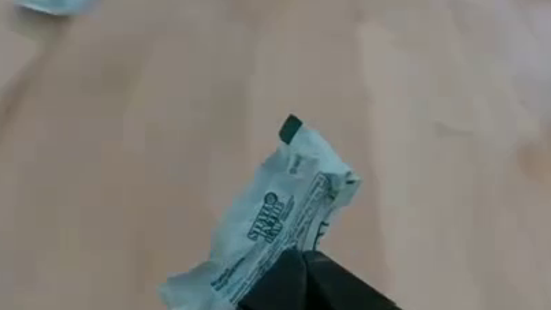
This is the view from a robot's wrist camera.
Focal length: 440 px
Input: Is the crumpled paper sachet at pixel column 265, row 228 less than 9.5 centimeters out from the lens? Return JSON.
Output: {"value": false}
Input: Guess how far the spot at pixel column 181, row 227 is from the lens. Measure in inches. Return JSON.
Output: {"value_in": 7.6}
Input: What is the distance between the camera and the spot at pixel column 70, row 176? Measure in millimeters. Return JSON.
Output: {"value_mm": 195}
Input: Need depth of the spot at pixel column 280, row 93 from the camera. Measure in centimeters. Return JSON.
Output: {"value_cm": 27.4}
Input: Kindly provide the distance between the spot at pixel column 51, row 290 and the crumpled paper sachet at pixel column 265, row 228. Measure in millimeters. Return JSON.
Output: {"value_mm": 95}
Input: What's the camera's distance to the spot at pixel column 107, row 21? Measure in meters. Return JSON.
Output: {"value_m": 0.274}
